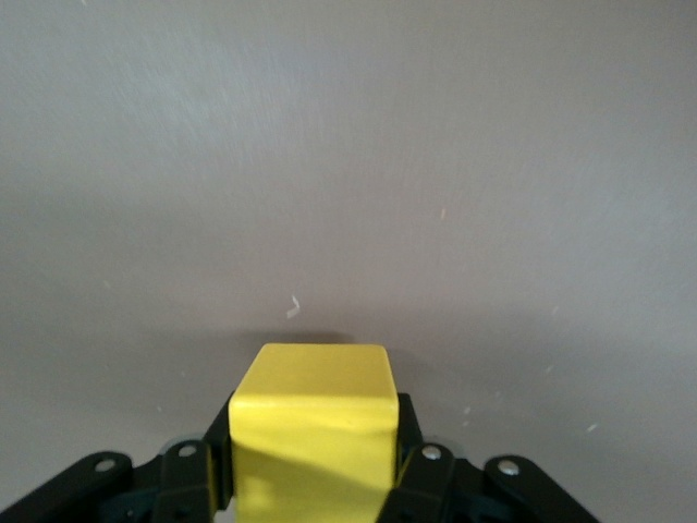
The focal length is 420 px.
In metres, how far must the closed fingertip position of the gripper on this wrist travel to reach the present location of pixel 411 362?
0.049

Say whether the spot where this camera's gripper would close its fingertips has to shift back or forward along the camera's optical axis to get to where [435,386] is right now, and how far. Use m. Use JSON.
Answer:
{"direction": "forward", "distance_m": 0.029}

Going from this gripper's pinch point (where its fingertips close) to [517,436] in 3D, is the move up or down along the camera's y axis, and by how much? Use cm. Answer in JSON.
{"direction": "down", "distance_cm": 2.1}

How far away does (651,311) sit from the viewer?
188 mm

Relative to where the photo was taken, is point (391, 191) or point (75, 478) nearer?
point (75, 478)

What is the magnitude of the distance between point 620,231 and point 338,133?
0.132m

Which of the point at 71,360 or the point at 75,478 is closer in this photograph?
the point at 75,478

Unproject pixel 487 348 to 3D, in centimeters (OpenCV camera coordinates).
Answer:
(6.2, 3.8, 19.1)

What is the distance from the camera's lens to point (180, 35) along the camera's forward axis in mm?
178

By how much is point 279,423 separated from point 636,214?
173 mm

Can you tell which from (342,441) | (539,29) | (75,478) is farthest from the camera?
(539,29)

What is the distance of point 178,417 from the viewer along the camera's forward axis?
7.67 inches

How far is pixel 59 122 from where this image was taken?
0.596 ft

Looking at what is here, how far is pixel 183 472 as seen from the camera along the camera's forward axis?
0.350ft

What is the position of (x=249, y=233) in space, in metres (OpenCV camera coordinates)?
(-0.045, -0.013, 0.186)

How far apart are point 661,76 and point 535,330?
0.121m

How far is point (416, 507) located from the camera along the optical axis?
8.8 cm

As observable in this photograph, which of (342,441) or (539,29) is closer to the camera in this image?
(342,441)

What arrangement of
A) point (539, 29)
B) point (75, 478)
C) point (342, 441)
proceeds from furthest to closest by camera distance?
1. point (539, 29)
2. point (342, 441)
3. point (75, 478)

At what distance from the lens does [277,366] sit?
0.480ft

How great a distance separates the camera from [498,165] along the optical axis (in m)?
0.182

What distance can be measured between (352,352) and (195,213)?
92 mm

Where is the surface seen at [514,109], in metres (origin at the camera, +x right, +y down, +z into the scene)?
(0.070, -0.066, 0.180)

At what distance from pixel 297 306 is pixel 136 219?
8.1 centimetres

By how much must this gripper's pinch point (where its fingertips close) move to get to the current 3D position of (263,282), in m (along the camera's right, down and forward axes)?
(-0.029, -0.051, 0.024)

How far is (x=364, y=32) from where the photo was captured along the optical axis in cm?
17.7

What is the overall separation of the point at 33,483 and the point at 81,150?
0.518ft
